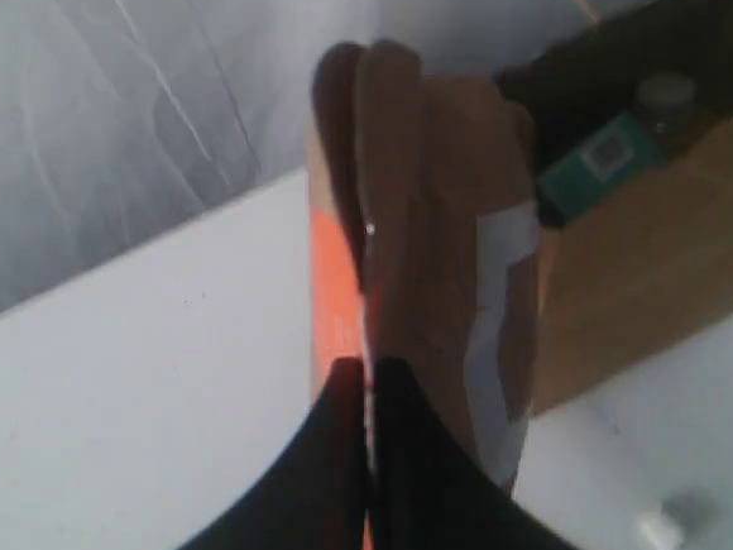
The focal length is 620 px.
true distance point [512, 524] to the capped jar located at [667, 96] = 422 millimetres
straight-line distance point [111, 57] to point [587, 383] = 485 millimetres
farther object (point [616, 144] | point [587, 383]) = point [587, 383]
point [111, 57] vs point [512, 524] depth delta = 478 millimetres
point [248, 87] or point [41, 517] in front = point [41, 517]
